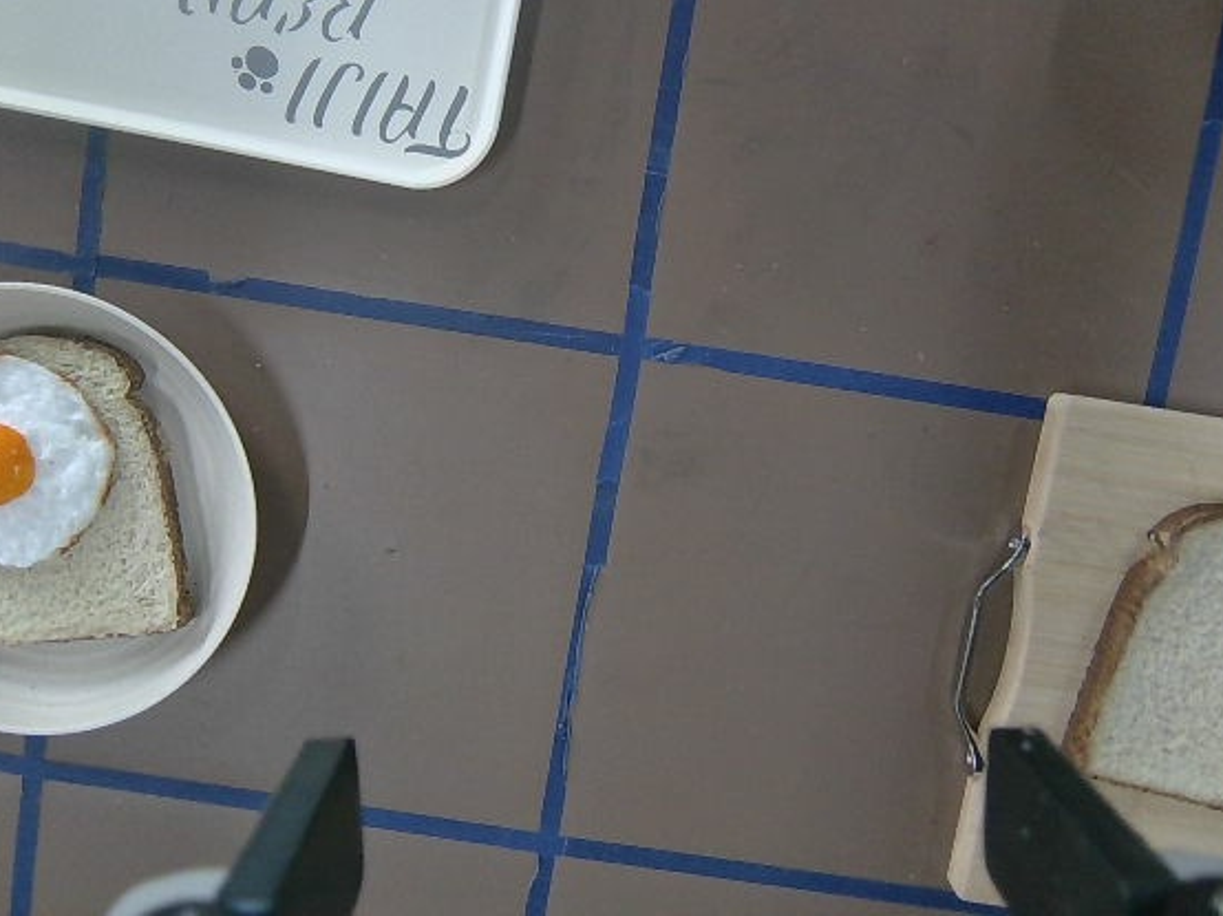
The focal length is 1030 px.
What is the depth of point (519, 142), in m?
0.449
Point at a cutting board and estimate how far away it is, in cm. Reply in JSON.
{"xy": [1118, 464], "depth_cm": 45.0}
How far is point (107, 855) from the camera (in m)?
0.486
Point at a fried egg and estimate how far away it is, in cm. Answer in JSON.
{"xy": [3, 453], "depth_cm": 43.4}
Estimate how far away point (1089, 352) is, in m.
0.459
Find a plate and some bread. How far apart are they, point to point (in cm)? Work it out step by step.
Plate: at (43, 689), depth ≈ 46.2 cm
Bread: at (1182, 716), depth ≈ 45.3 cm
Offset in the image plane ≈ 50.9 cm
Depth offset = 46.2 - 45.3 = 0.9 cm
Straight-line distance = √(offset in the image plane² + depth offset²) = √(50.9² + 0.9²) = 50.9 cm
